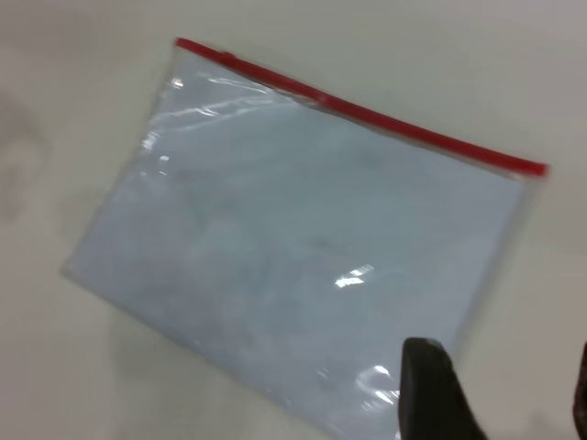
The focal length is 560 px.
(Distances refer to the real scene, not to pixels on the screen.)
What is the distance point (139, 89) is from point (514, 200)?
311 mm

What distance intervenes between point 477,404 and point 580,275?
9.8 centimetres

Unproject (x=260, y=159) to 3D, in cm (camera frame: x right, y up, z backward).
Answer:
(-2.1, 5.0, -41.9)

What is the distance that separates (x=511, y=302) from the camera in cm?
33.9

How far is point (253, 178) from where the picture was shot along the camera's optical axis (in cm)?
41.5

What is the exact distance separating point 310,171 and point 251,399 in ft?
0.532

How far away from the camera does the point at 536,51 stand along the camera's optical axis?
394 millimetres

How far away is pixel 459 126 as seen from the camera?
15.30 inches

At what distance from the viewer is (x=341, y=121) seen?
0.413m

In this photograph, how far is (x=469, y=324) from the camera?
0.341m

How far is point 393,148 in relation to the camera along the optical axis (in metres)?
0.395

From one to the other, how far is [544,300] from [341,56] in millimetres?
231

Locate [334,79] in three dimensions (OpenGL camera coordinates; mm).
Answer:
(35, 112, -428)

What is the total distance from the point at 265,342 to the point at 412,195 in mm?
140

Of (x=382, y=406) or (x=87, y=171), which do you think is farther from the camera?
(x=87, y=171)

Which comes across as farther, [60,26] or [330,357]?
[60,26]

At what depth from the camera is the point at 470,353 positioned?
335mm

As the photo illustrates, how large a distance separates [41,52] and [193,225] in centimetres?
24.8

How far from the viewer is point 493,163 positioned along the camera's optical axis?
37.3cm

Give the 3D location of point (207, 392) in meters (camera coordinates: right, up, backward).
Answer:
(-0.053, -0.111, -0.369)
